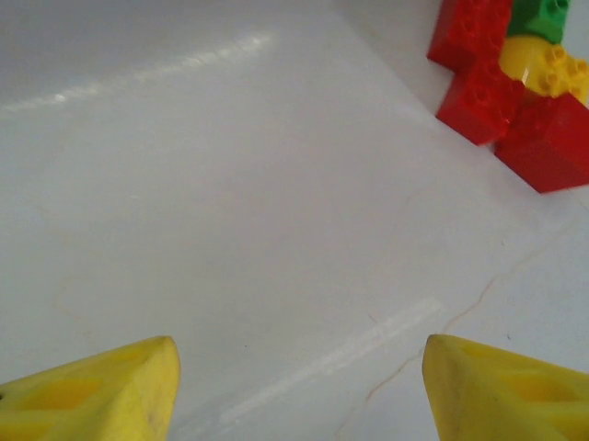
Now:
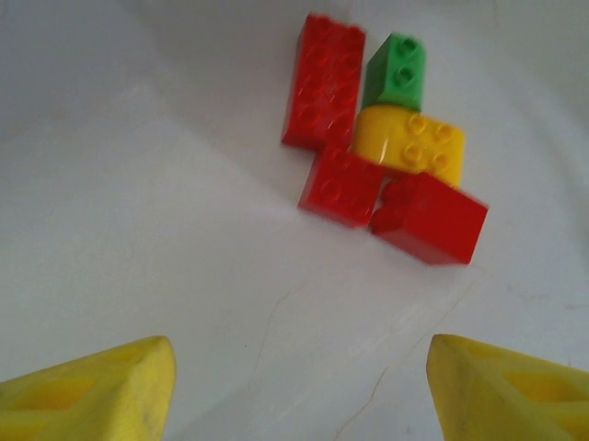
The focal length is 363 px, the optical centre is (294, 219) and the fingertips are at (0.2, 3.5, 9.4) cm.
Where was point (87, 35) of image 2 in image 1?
out of view
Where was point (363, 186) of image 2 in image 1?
[506, 99]
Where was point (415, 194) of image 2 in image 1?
[558, 110]
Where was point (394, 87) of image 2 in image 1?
[546, 13]
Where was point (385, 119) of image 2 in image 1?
[527, 47]
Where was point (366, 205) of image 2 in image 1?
[506, 116]
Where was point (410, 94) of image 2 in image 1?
[559, 24]
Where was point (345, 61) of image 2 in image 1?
out of view
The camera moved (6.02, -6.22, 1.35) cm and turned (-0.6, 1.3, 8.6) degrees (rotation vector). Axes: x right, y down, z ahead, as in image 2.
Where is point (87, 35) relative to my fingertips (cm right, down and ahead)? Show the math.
Match in image 1: out of view, so can't triangulate
Estimated depth ~ 16.7 cm
Right of the camera ~ -9.7 cm
Down from the camera ~ -8.6 cm
From the fingertips = (right, down, depth) - fingertips = (-9.7, -8.6, 16.7) - (0.2, 3.5, 9.4) = (-9.9, -12.1, 7.3) cm
Would the fingertips close on that exact spot? no
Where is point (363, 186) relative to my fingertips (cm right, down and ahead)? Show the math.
Match in image 1: (506, 99)
Lens distortion: small
Corrected for the turn = (506, 99) rotated by (0.6, -1.3, -8.6) degrees = (476, 67)
Parallax in y = 67 - 186 = -119 px
Pixels from centre = 67 - 219 = -152 px
Depth = (focal length * move down - pixels from centre * move ahead) / parallax = (363 * (-6.22) - (-152) * 1.35) / (-119) = (-2257.86 - (-205.2)) / (-119) = -2052.66 / (-119) = 17.2 cm
Right of the camera = (x - centre x) * depth / focal length = (363 - 294) * 17.2 / 363 = 3.3 cm
Down from the camera = (y - centre y) * depth / focal length = (186 - 219) * 17.2 / 363 = -1.6 cm
From the fingertips = (right, down, depth) - fingertips = (3.3, -1.6, 17.2) - (0.2, 3.5, 9.4) = (3.1, -5.1, 7.8) cm
Would the fingertips close on that exact spot? no
